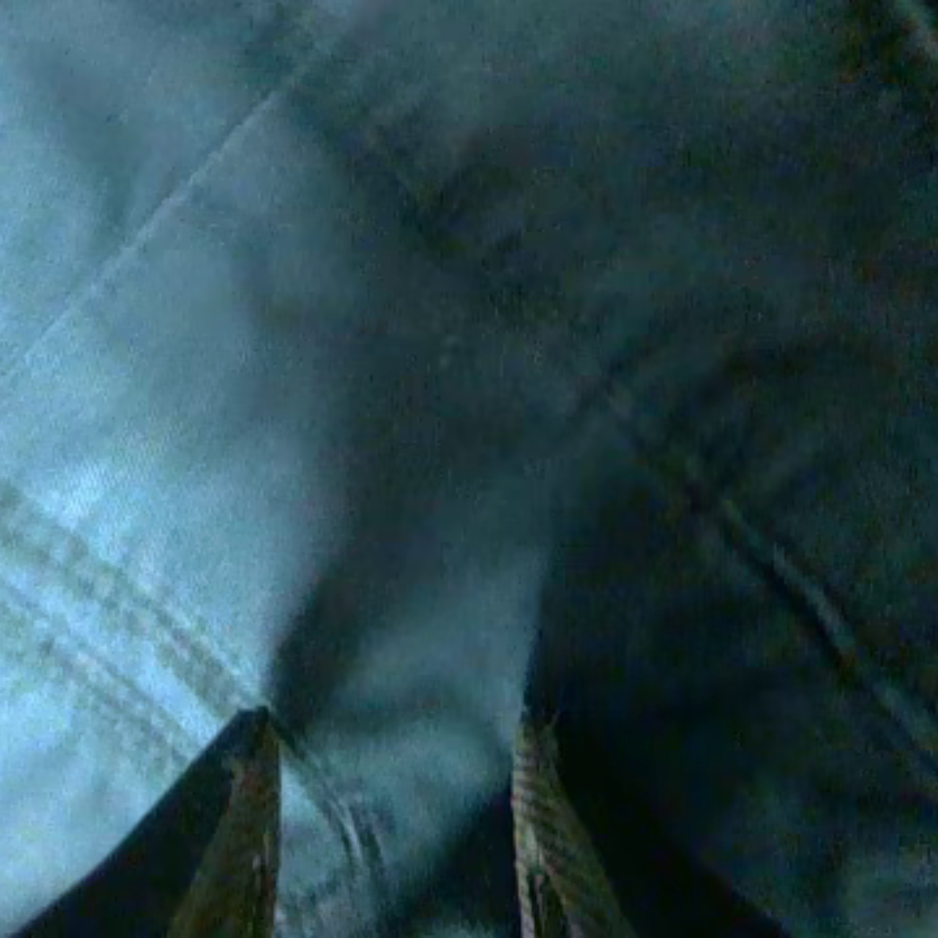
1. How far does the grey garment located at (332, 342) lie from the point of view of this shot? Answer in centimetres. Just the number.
9.6
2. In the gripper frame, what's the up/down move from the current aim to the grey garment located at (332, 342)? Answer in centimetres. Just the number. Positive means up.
+4.4
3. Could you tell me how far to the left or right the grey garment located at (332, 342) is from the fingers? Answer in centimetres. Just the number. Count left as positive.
+0.7
